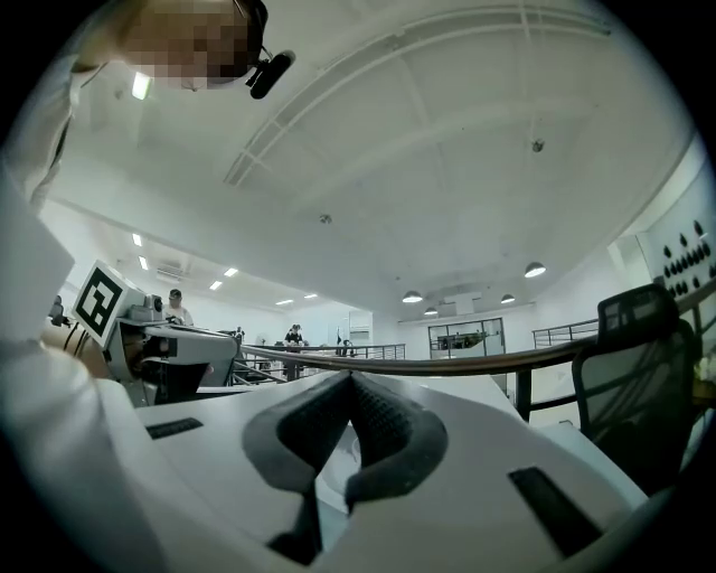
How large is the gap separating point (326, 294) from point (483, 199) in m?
3.872

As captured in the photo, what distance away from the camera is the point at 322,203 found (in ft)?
9.613

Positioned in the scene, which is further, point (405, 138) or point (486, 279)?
point (486, 279)

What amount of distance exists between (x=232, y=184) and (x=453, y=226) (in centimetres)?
442.0

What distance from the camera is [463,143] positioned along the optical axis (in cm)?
174.0

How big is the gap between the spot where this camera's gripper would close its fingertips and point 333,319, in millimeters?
6014

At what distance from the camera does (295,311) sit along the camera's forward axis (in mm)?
6670

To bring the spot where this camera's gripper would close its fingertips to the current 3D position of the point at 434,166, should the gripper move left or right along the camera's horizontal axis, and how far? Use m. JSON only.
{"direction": "right", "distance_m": 1.234}

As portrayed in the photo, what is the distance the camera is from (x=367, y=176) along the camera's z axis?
2434 millimetres

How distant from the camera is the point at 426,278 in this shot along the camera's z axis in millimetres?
5711

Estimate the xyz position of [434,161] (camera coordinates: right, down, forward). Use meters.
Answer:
(1.201, -1.929, 2.110)

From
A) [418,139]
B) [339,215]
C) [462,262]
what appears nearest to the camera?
[418,139]

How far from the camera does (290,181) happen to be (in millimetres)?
2351

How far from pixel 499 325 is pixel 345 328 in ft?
20.216

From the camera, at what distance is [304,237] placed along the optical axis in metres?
3.284

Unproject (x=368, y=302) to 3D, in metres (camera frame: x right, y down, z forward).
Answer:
(0.361, 0.475, 5.011)

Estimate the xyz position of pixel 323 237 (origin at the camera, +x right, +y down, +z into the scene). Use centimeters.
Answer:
(-73.1, -110.0, 365.5)

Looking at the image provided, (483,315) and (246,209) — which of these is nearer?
(246,209)

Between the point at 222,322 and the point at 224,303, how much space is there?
28.89 inches

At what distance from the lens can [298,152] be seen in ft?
6.346

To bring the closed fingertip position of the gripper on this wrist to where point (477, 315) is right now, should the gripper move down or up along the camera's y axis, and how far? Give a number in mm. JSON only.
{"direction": "down", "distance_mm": 1074}

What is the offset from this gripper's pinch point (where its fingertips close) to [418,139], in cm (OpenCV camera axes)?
(85.0, -204.8, 166.4)

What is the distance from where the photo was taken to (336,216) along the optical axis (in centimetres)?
329.5

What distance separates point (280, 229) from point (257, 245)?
1.749ft

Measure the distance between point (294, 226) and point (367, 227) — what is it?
1.555 meters

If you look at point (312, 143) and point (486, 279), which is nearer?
point (312, 143)

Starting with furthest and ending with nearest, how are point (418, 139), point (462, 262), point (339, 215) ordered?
point (462, 262), point (339, 215), point (418, 139)
